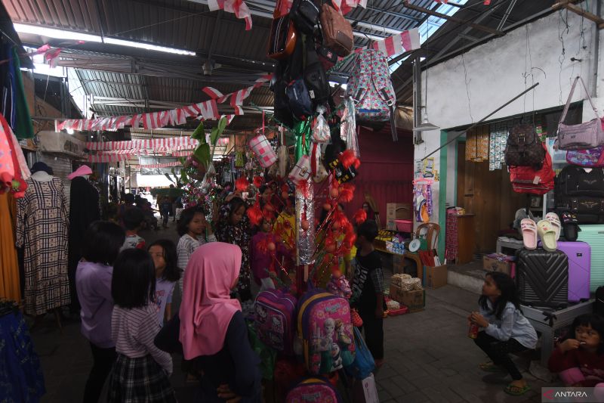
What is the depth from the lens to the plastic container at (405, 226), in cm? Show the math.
Edges: (396, 226), (412, 226)
Actual size across the line of sight ≈ 34.1 cm
Size in pixels = 412 − 396 = 16 px
Focal length ≈ 330 px
Depth = focal length × actual size ÷ size in pixels = 330 × 34.1 ÷ 16 = 703.3 cm
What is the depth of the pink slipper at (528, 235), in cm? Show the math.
Edges: (528, 218), (529, 249)
Actual size across the line of sight ≈ 37.5 cm
Size in pixels = √((529 − 528)² + (249 − 218)²) = 31 px
Depth = focal length × actual size ÷ size in pixels = 330 × 37.5 ÷ 31 = 399.2 cm
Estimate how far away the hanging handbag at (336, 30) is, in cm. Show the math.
Edges: (331, 5), (341, 57)
Actual size across the line of sight ≈ 34.5 cm
Size in pixels = √((341 − 331)² + (57 − 5)²) = 53 px
Depth = focal length × actual size ÷ size in pixels = 330 × 34.5 ÷ 53 = 214.8 cm
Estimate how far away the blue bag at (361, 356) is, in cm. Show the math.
Edges: (358, 328), (351, 375)
Actual size across the line of sight ≈ 33.2 cm
Size in pixels = √((358 − 351)² + (375 − 328)²) = 48 px
Depth = focal length × actual size ÷ size in pixels = 330 × 33.2 ÷ 48 = 228.3 cm
